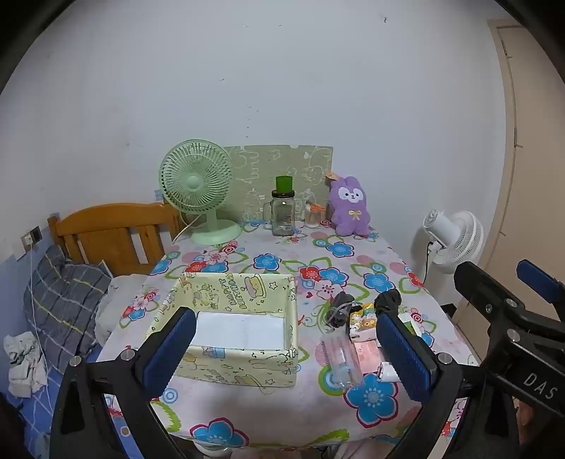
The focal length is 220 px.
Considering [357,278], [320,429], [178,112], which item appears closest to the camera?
[320,429]

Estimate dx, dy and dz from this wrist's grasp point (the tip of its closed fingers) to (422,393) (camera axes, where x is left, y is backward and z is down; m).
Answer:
(-0.051, 0.076, 0.019)

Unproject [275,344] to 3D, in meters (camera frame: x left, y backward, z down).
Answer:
(0.014, -0.328, 0.158)

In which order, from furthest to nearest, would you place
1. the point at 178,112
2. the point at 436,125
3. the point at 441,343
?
the point at 436,125 → the point at 178,112 → the point at 441,343

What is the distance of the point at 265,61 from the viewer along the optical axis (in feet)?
1.764

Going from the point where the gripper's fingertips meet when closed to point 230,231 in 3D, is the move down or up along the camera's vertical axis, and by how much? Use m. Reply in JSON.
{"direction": "up", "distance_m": 0.083}

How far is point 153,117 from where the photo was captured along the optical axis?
0.591 metres

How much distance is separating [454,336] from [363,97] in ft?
2.574

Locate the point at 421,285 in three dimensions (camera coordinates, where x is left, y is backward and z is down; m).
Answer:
(-0.343, -0.460, 0.098)

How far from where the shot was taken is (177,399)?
22.9 centimetres

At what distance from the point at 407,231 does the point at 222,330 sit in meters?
0.883

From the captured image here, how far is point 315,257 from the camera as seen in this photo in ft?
1.908

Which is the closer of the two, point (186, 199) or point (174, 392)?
point (174, 392)

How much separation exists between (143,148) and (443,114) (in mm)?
1246

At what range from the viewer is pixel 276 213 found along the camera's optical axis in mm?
669

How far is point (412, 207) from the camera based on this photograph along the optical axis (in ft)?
2.712

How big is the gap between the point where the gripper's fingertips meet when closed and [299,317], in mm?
282

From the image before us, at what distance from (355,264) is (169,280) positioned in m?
0.480

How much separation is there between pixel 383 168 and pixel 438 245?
0.390 m

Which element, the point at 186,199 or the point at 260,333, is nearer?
the point at 260,333

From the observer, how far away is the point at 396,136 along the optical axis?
0.684 m

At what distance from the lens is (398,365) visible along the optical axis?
0.078 metres

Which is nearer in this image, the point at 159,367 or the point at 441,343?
the point at 159,367

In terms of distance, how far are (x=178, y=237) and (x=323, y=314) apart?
1.857 ft

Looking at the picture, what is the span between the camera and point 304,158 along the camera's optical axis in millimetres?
724

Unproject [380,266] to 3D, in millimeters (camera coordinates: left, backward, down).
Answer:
(-256, -542, 52)

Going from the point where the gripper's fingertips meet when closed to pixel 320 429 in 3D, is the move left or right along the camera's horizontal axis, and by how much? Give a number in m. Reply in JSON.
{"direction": "right", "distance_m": 0.047}
